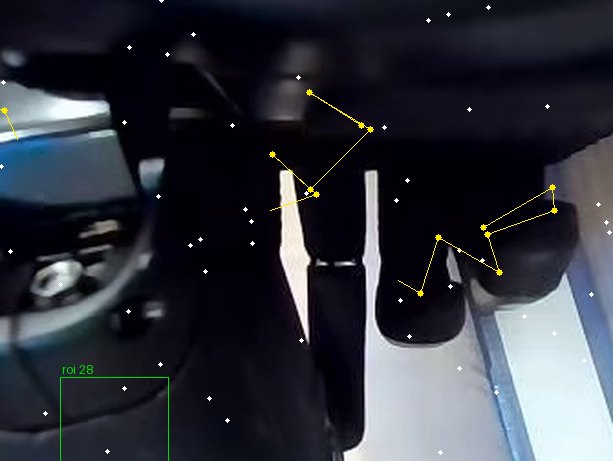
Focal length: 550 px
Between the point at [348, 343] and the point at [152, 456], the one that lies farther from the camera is the point at [348, 343].
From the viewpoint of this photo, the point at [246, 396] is 58 millimeters away.
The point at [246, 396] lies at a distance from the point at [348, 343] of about 72 millimeters.
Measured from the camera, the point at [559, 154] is 102 millimeters away.
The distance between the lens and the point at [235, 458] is 58 millimeters.
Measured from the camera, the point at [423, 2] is 43 millimeters away.
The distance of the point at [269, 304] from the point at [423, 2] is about 36 millimeters.
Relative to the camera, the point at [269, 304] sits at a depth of 66 millimeters.
